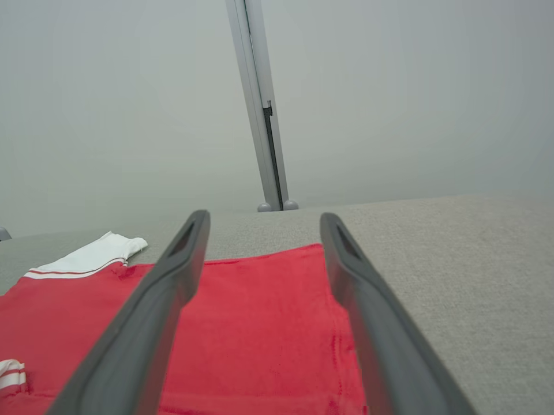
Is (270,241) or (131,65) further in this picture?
(131,65)

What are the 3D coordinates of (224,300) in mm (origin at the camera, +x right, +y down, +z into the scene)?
(-53, 92, 281)

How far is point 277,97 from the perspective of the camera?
2.078 feet

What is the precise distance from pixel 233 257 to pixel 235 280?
4.6 centimetres

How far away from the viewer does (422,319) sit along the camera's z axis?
23.6 centimetres

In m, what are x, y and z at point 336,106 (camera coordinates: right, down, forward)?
(0.132, -0.225, 0.625)

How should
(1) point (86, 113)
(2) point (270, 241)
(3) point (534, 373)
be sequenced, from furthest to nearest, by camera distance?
(1) point (86, 113), (2) point (270, 241), (3) point (534, 373)

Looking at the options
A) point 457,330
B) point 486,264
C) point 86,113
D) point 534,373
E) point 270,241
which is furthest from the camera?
point 86,113

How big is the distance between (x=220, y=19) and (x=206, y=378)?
636 mm

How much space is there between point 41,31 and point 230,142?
513mm

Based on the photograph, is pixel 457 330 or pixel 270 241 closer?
pixel 457 330

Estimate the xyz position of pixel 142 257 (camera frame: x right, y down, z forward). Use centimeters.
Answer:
(-18.4, 6.9, 37.9)

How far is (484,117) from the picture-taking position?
59.6 cm

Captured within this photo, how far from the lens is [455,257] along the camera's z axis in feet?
0.970

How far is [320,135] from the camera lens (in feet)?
2.167

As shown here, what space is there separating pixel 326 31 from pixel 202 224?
23.63 inches

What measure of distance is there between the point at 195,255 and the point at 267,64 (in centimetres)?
61.1

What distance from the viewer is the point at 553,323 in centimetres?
21.6

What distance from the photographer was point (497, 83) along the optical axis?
22.19 inches

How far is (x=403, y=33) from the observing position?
1.788 ft

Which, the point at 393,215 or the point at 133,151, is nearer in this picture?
the point at 393,215

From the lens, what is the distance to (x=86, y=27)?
604 millimetres

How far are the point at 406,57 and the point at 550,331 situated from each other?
53.4 cm
